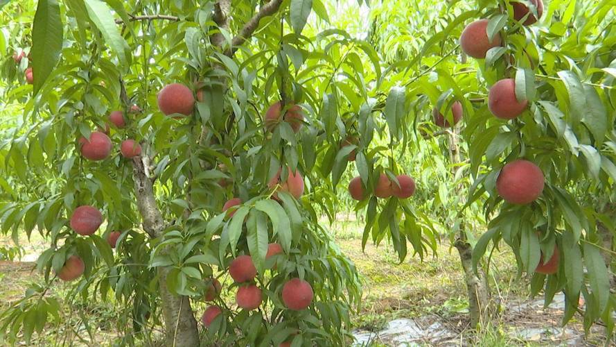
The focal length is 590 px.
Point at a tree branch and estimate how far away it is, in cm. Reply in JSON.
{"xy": [150, 18], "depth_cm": 125.1}
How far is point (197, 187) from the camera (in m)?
1.246
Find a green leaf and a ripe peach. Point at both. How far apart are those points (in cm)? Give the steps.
Green leaf: pixel (597, 275), depth ≈ 93.9 cm
Ripe peach: pixel (520, 182), depth ≈ 91.8 cm
Difference across the image ≈ 19.7 cm
Depth difference = 93.9 - 91.8 = 2.1 cm
Straight-line distance = √(difference across the image² + depth difference²) = √(19.7² + 2.1²) = 19.8 cm
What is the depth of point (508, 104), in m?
0.900
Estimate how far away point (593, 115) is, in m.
0.870
